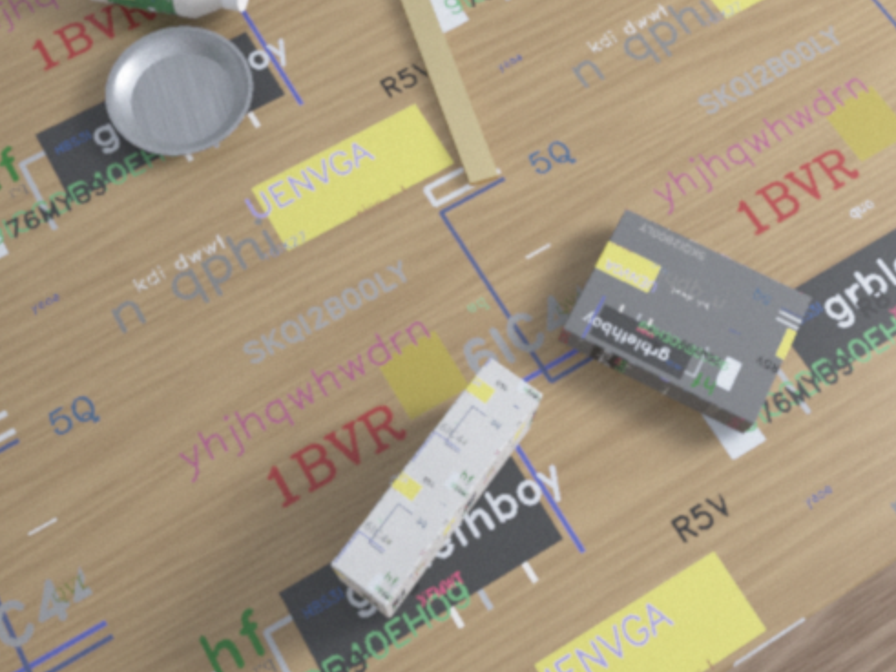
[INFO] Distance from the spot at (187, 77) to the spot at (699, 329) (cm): 42 cm
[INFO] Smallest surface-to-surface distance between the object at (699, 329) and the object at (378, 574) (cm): 6 cm
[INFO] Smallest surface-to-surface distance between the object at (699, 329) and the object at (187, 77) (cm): 28 cm
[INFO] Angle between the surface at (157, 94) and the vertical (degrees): 90°
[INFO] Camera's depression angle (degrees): 71°
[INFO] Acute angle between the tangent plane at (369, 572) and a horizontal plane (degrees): 0°
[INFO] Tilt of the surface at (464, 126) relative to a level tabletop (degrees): 0°
